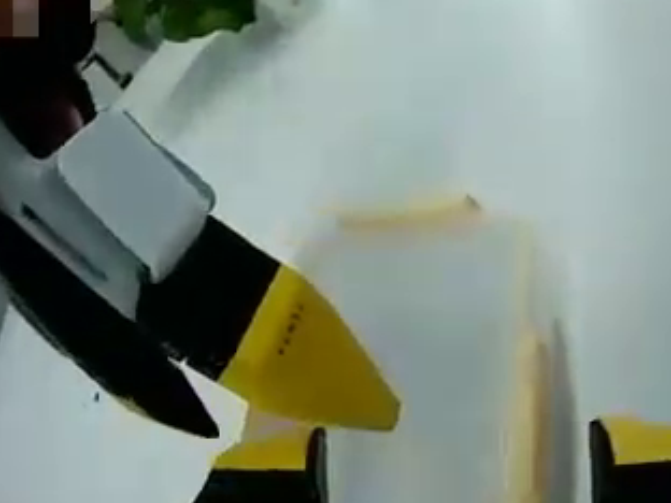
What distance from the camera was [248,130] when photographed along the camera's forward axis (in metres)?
0.48

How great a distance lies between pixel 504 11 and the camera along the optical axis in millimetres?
354

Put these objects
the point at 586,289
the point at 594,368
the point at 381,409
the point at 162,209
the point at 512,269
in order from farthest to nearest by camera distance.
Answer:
1. the point at 512,269
2. the point at 586,289
3. the point at 594,368
4. the point at 381,409
5. the point at 162,209

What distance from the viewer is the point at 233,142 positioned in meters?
0.49

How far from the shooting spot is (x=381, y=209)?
0.992 ft

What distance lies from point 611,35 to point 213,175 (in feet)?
1.30

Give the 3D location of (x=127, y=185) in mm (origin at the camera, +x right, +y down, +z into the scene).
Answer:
(-43, -12, 85)

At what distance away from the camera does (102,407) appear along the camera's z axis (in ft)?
1.26

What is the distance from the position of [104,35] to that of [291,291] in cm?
153.6

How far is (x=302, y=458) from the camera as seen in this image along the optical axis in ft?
0.29

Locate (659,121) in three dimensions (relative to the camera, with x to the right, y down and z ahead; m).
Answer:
(0.189, -0.077, 0.213)

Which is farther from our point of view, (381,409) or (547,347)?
(547,347)

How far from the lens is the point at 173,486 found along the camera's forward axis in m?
0.28

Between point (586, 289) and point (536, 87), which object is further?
point (536, 87)

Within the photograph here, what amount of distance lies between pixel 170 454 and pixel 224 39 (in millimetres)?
722

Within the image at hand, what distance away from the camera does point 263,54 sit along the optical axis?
603mm

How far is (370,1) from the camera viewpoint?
1.691 ft

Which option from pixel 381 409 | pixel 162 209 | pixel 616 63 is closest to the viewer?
pixel 162 209

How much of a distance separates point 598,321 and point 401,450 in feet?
0.38

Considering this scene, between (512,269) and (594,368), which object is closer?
(594,368)

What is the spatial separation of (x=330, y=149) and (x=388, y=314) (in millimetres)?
171

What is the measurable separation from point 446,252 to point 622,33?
22.1cm

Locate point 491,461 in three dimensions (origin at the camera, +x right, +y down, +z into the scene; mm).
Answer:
(65, 97, 183)
